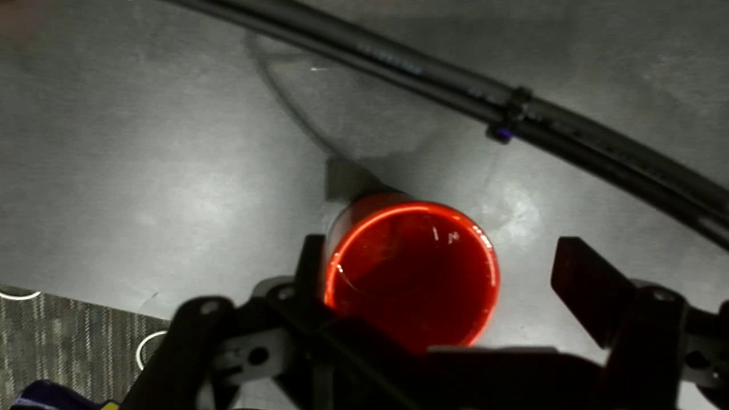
**Question:** Can you tell how far the mug located at (x=416, y=279) is from the camera?
**Answer:** about 0.289 m

**Question:** the depth at the spot at pixel (x=309, y=281)?
**Answer:** about 0.123 m

**Question:** distance from the mug located at (x=416, y=279) to the spot at pixel (x=687, y=96)?
**Answer:** about 0.233 m

**Question:** By how much does the camera's distance to the spot at pixel (x=145, y=350) exceed its distance to the spot at pixel (x=171, y=185)?
**Answer:** about 0.929 m

**Question:** What's the depth of the spot at pixel (x=91, y=143) in this frame?
**Answer:** about 0.259 m

**Question:** How far is the spot at pixel (x=109, y=386) from me, looking through this camera?
**Answer:** about 1.203 m

**Question:** Distance from camera: which is greater, the spot at pixel (x=66, y=116) or the spot at pixel (x=687, y=96)?
**Answer:** the spot at pixel (x=687, y=96)

**Question:** need distance the spot at pixel (x=145, y=350) to the spot at pixel (x=171, y=185)
**Answer:** about 1.141 m

